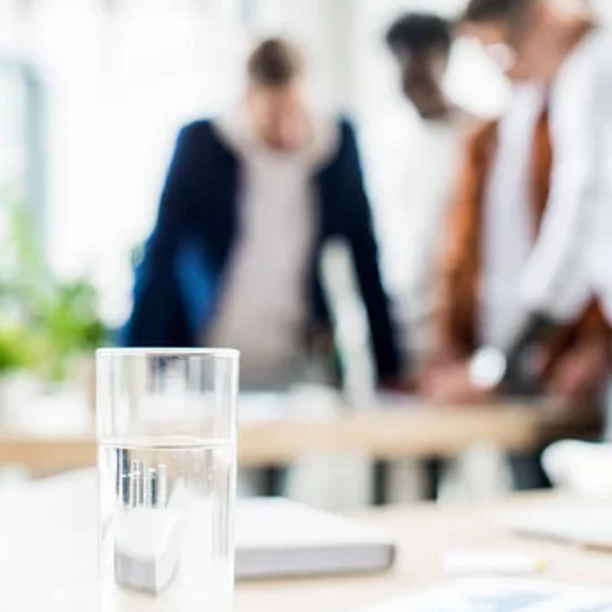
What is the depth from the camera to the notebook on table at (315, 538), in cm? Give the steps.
Edges: (234, 546), (395, 546)
Real size across the view: about 11.4 cm
Size in the image = 395 - 234 = 161 px
Focal length: about 1600 px
Depth = focal length * real size / size in the image = 1600 * 11.4 / 161 = 113.3 cm
